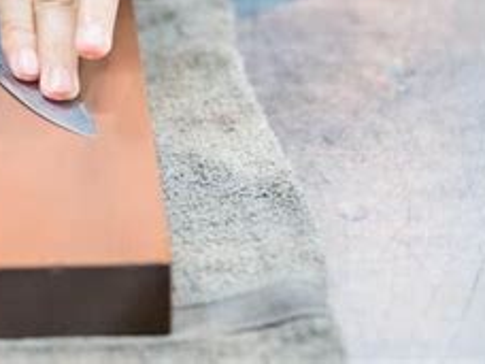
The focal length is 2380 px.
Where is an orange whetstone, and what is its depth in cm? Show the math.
Location: (67, 209)
Opposite edges: (67, 333), (126, 1)
Span in the image = sqrt((126 - 67)^2 + (333 - 1)^2) = 337 px
Actual span ≈ 13.3 cm
Depth = focal length * actual span / span in the image = 2380 * 13.3 / 337 = 93.9 cm
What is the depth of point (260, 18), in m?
1.185
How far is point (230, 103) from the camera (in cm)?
107.9
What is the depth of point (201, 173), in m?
1.028
